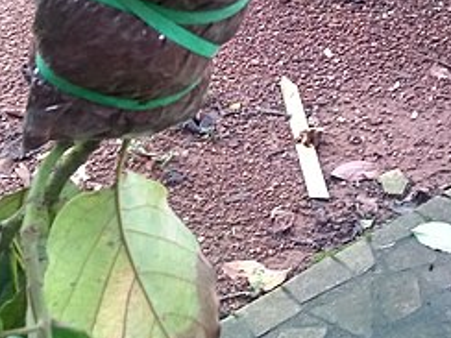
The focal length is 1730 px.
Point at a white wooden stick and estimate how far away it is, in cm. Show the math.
Location: (302, 146)
Edge pixels: (285, 78), (320, 200)
Size in the image = √((320 - 285)² + (200 - 78)²) = 127 px
Real size ≈ 16.3 cm
Distance = focal length × real size / size in the image = 1730 × 16.3 / 127 = 222.0 cm
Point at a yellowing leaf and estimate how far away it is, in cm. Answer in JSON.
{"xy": [132, 272], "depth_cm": 93.9}
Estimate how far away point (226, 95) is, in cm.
239.1
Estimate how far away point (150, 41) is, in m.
0.753
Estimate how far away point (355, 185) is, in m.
2.150
